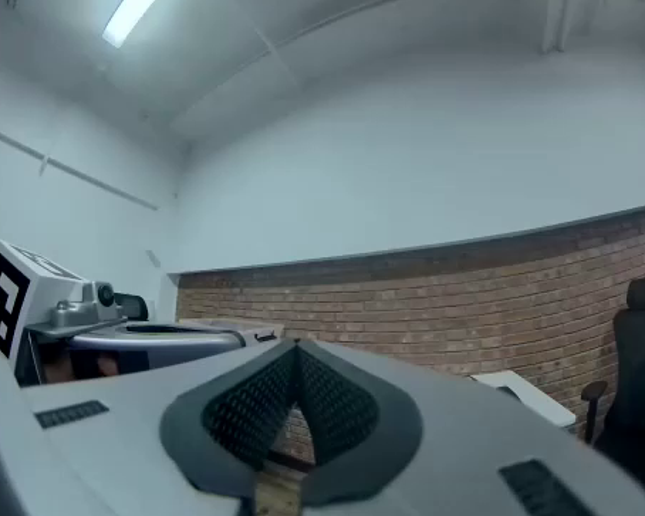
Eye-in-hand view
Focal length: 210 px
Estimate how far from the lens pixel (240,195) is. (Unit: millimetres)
Roughly 1670 mm
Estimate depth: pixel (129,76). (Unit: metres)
Roughly 1.208 m
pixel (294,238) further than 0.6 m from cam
Yes
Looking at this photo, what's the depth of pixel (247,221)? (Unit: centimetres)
Roughly 157.3 cm
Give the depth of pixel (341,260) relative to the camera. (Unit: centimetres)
Roughly 135.2 cm
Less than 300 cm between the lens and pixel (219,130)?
Yes
